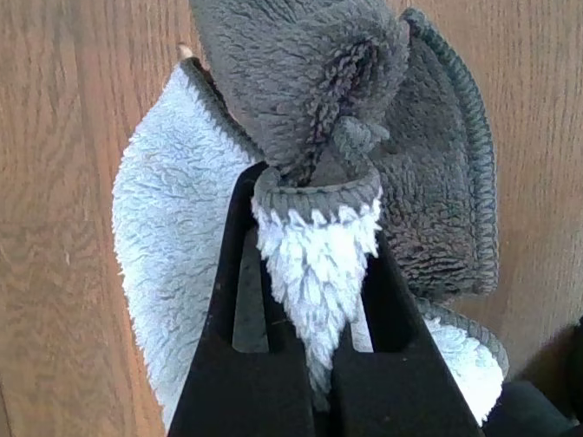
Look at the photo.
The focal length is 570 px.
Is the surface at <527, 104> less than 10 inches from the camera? no
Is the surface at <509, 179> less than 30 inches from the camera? yes
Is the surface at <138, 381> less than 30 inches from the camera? yes
